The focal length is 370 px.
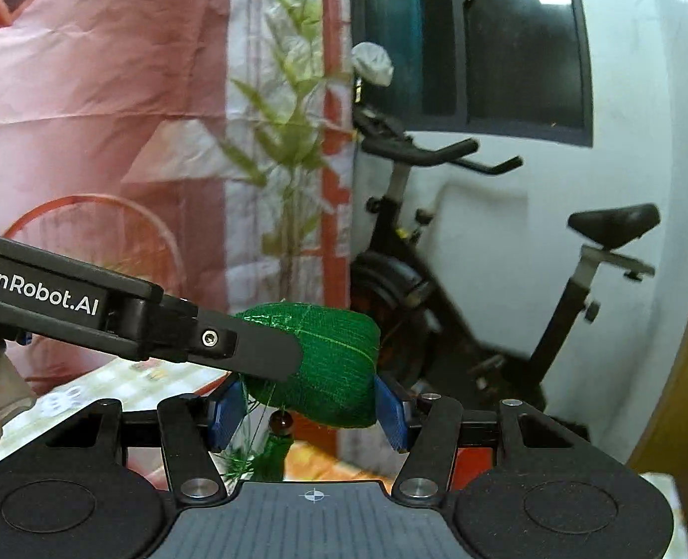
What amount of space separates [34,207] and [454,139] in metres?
1.243

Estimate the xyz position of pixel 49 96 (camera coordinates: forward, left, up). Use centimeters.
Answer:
(41.8, 48.0, 31.5)

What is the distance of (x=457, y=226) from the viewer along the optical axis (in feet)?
4.069

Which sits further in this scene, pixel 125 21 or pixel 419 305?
pixel 419 305

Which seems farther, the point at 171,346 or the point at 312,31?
the point at 312,31

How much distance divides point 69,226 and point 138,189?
14.9 centimetres

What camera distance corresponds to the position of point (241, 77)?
695mm

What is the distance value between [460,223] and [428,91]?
0.594 metres

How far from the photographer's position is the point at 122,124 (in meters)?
0.539

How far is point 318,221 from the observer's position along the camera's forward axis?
96.3 centimetres

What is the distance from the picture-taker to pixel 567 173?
964 millimetres

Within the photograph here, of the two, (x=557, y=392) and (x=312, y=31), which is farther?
(x=557, y=392)

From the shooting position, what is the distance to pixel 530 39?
3.311ft

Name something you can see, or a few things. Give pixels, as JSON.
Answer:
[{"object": "dark bead", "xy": [281, 423]}]

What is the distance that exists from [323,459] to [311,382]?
0.250 metres

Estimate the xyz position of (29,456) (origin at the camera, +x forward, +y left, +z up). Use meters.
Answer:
(0.048, 0.062, -0.035)

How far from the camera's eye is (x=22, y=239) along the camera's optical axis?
44.6cm

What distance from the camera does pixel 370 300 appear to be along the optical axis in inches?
45.78
